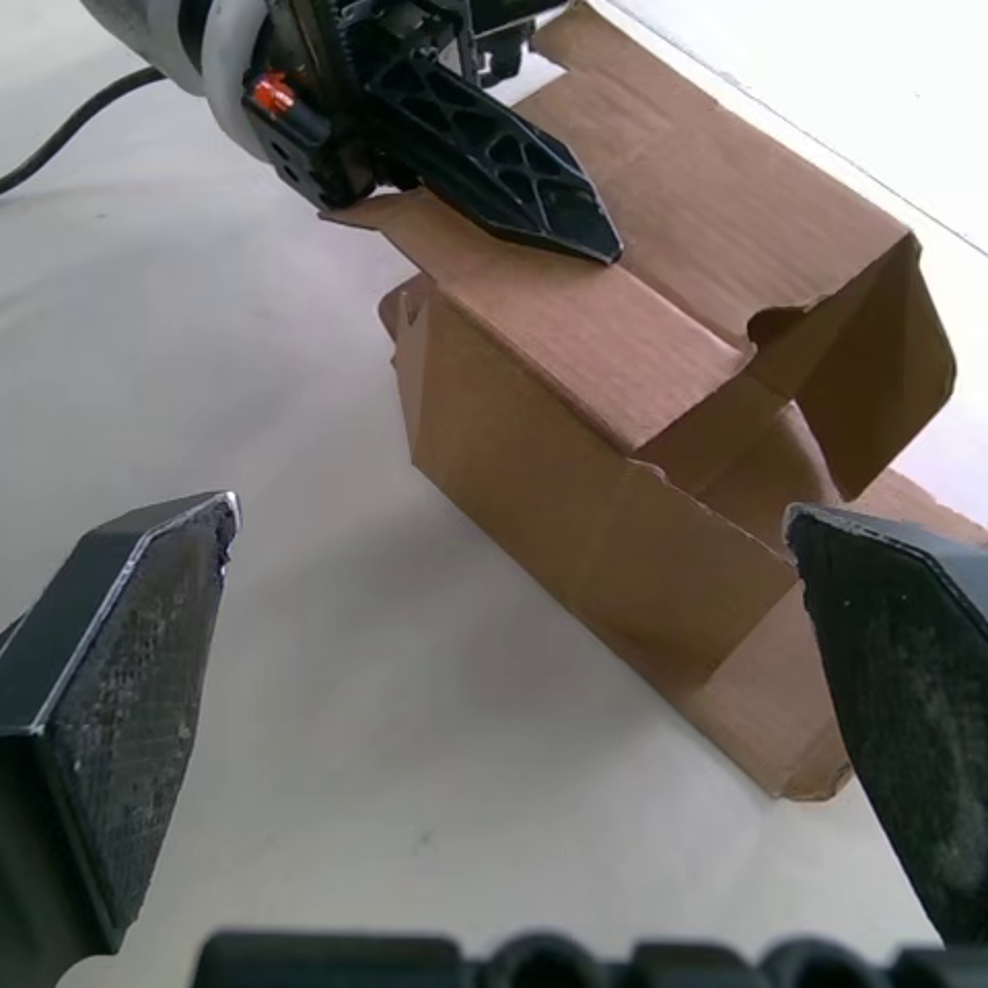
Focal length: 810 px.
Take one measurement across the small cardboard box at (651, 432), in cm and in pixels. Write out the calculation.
Physical size ≈ 12.1 cm
Edges: (527, 568), (864, 201)
Size in the image = √((864 − 527)² + (568 − 201)²) = 498 px
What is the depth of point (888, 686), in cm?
7.9
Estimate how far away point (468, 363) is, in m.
0.18
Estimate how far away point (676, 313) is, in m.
0.17
